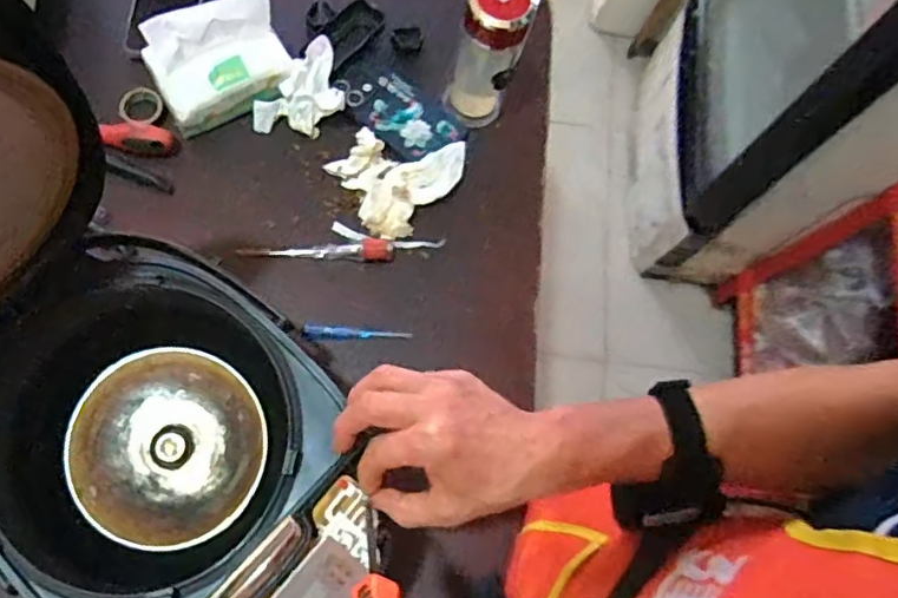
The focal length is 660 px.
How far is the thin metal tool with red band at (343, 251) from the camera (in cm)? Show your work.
Edges: (240, 248), (438, 248)
True size parallel to the image plane ≈ 21.0 cm
Apparent size = 438 - 240 = 198 px
Depth = focal length * true size / apparent size = 660 * 21.0 / 198 = 70.0 cm
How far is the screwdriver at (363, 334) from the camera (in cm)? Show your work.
Edges: (301, 330), (411, 337)
True size parallel to the image plane ≈ 11.3 cm
Apparent size = sqrt((411 - 301)^2 + (337 - 330)^2) = 110 px
Depth = focal length * true size / apparent size = 660 * 11.3 / 110 = 67.8 cm
